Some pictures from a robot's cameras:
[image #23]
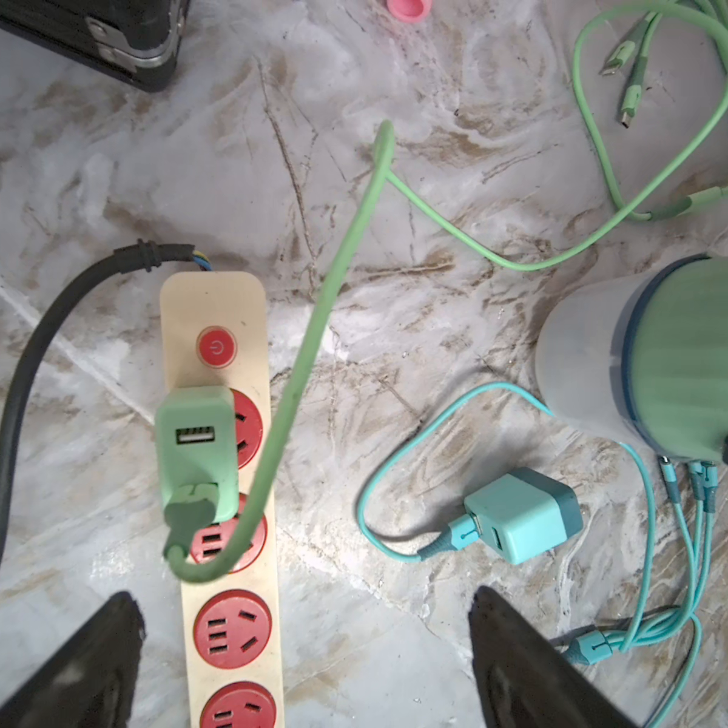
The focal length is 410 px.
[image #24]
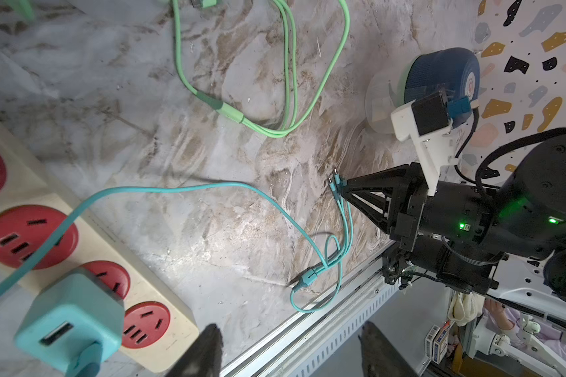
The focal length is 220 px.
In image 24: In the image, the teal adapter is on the left.
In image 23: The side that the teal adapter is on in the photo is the right.
